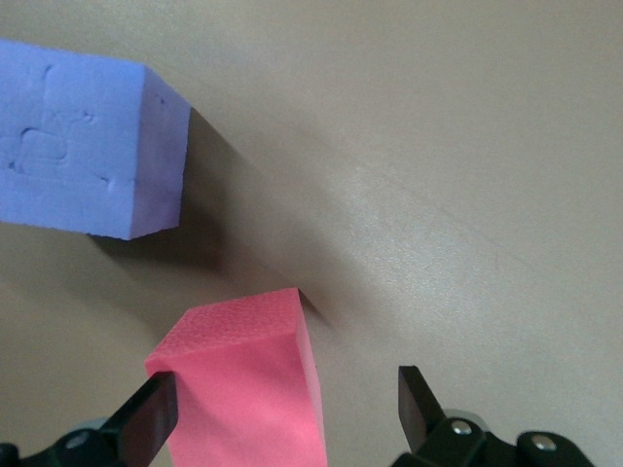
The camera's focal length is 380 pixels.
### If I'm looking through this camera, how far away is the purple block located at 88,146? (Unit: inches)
5.0 in.

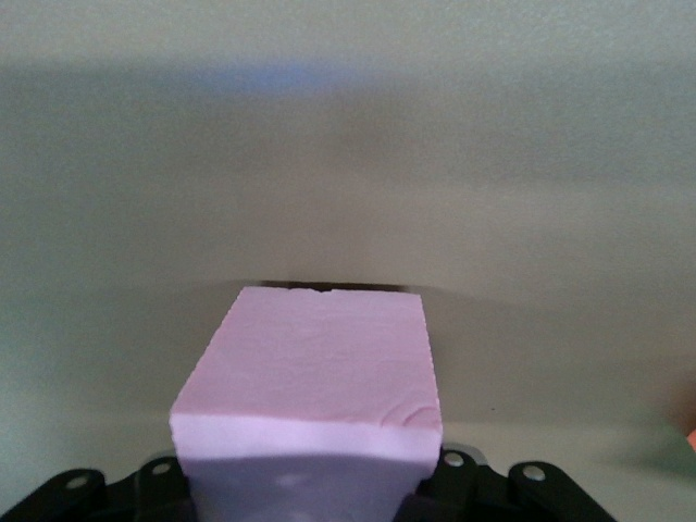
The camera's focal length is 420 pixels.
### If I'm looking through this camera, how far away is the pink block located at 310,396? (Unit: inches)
4.1 in.

